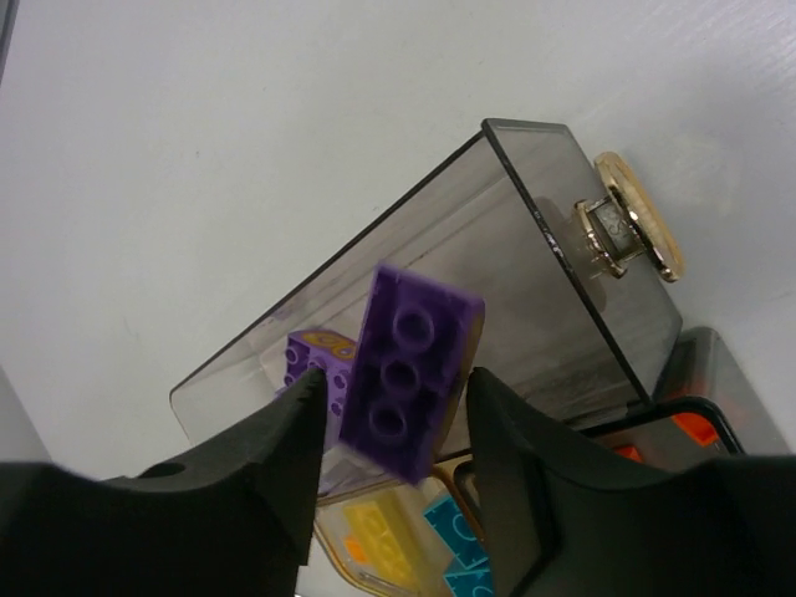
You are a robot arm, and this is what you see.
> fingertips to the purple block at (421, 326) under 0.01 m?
Nope
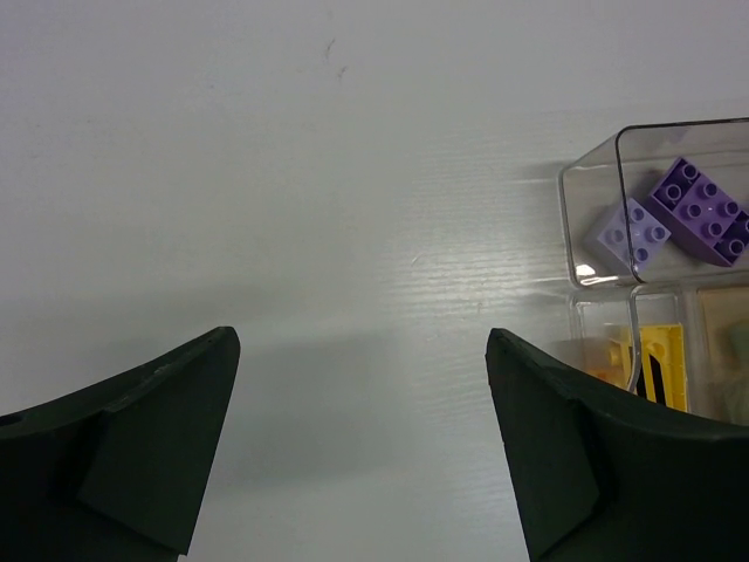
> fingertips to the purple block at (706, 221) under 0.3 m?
Yep
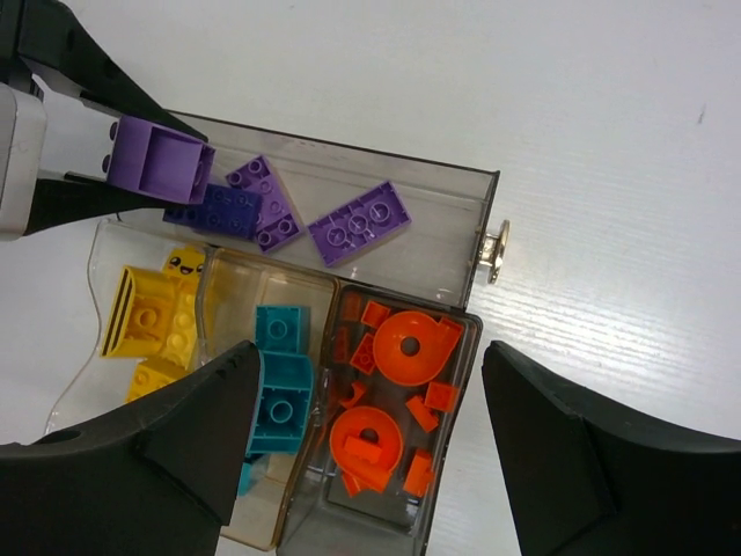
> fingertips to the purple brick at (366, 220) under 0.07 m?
Nope
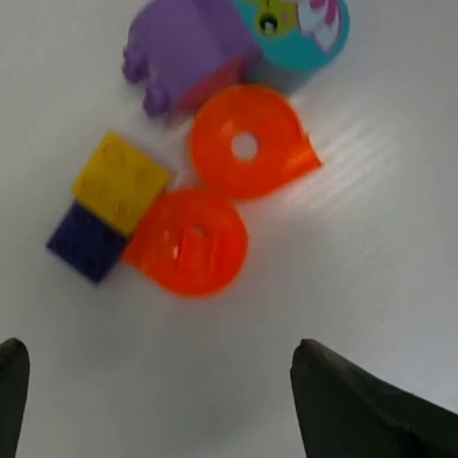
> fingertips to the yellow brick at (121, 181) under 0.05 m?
Nope
